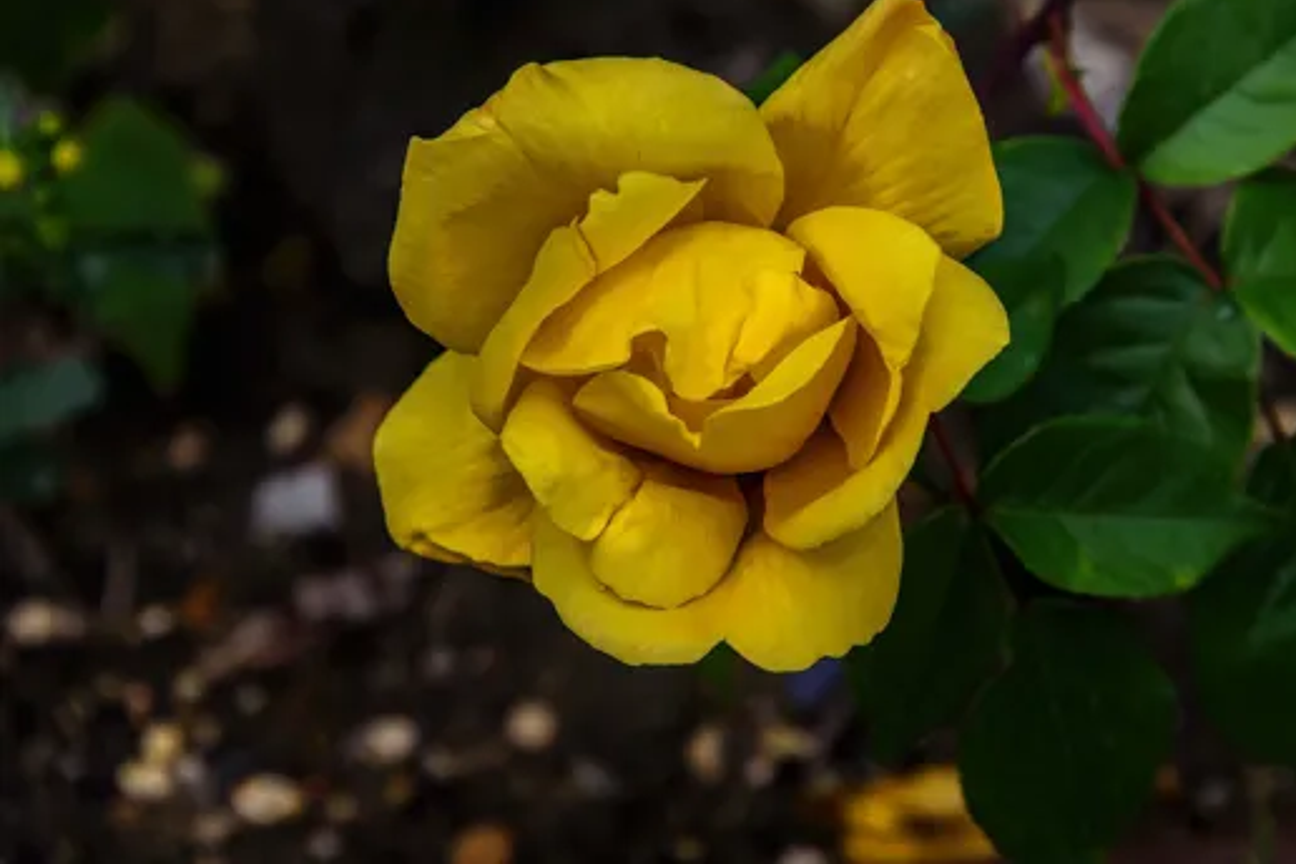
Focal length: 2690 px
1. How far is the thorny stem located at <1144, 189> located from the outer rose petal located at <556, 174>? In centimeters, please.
approximately 10.9 cm
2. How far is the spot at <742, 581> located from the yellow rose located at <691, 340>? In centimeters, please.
approximately 3.3 cm
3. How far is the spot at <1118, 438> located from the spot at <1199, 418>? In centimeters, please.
approximately 2.4 cm
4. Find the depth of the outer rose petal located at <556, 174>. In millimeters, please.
approximately 337 mm
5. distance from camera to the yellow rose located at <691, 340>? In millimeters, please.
approximately 328 mm
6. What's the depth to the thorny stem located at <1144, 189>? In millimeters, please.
approximately 407 mm
